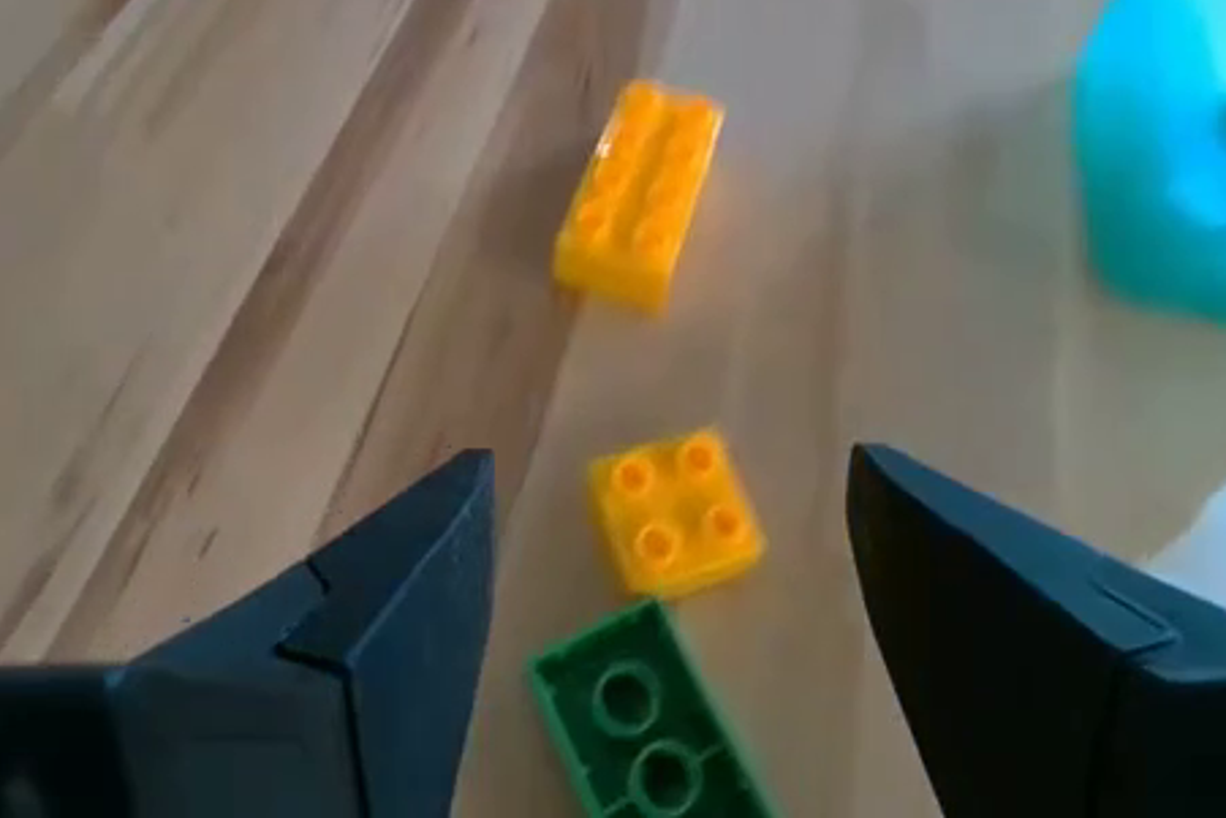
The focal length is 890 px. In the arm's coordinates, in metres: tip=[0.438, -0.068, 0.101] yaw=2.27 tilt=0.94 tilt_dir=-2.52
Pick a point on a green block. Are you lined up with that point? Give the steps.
Green block: pixel (637, 710)
Going straight down, the gripper lands at: (607, 648)
Gap right in the image ~ 0.006 m
Gap up in the image ~ -0.012 m
Image right, in the arm's axes = (cos(yaw), sin(yaw)) = (cos(2.27), sin(2.27)) = (-0.644, 0.765)
Image up, in the arm's axes = (-sin(yaw), cos(yaw)) = (-0.765, -0.644)
Move = gap right * image right + gap up * image up = 0.006 * (-0.644, 0.765) + (-0.012) * (-0.765, -0.644) = (0.005, 0.012) m
Goal = tip + move = (0.438, -0.068) + (0.005, 0.012) = (0.443, -0.056) m
Distance to move = sqrt(0.005**2 + 0.012**2) = 0.013 m
Lined up (within 0.02 m)? 0.013 < 0.02, so yes
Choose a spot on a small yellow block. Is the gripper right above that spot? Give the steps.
Small yellow block: pixel (675, 512)
Going straight down, the gripper lands at: (607, 648)
Gap right in the image ~ 0.016 m
Gap up in the image ~ 0.030 m
Image right, in the arm's axes = (cos(yaw), sin(yaw)) = (cos(2.27), sin(2.27)) = (-0.644, 0.765)
Image up, in the arm's axes = (-sin(yaw), cos(yaw)) = (-0.765, -0.644)
Move = gap right * image right + gap up * image up = 0.016 * (-0.644, 0.765) + 0.030 * (-0.765, -0.644) = (-0.033, -0.007) m
Goal = tip + move = (0.438, -0.068) + (-0.033, -0.007) = (0.405, -0.075) m
Distance to move = sqrt((-0.033)**2 + (-0.007)**2) = 0.034 m
Lined up (within 0.02 m)? 0.034 >= 0.02, so no
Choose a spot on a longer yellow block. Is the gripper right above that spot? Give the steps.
Longer yellow block: pixel (640, 194)
Going straight down, the gripper lands at: (607, 648)
Gap right in the image ~ 0.009 m
Gap up in the image ~ 0.121 m
Image right, in the arm's axes = (cos(yaw), sin(yaw)) = (cos(2.27), sin(2.27)) = (-0.644, 0.765)
Image up, in the arm's axes = (-sin(yaw), cos(yaw)) = (-0.765, -0.644)
Move = gap right * image right + gap up * image up = 0.009 * (-0.644, 0.765) + 0.121 * (-0.765, -0.644) = (-0.098, -0.071) m
Goal = tip + move = (0.438, -0.068) + (-0.098, -0.071) = (0.340, -0.139) m
Distance to move = sqrt((-0.098)**2 + (-0.071)**2) = 0.121 m
Lined up (within 0.02 m)? 0.121 >= 0.02, so no
